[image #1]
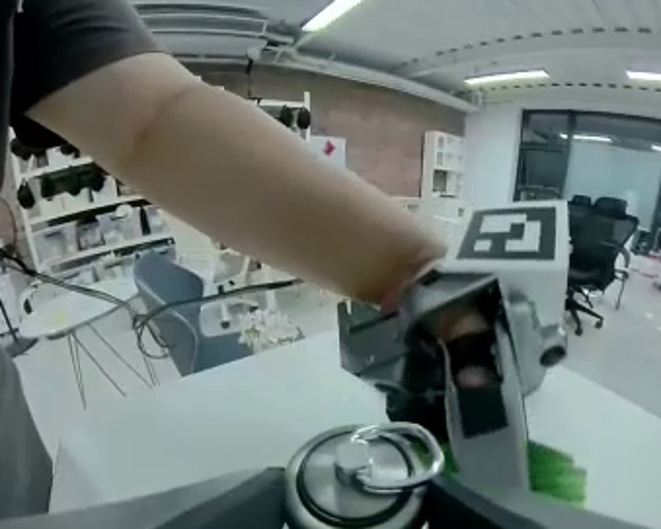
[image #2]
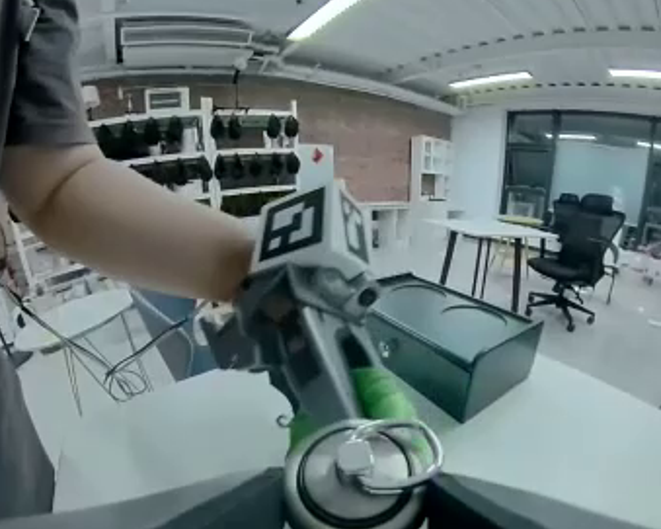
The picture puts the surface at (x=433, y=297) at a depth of 0.41 m.
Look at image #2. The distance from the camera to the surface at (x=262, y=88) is 3.82 m.
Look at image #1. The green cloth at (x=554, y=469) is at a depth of 0.08 m.
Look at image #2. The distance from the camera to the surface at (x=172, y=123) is 2.83 m.
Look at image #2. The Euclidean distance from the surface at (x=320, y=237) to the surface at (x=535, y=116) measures 6.34 m.
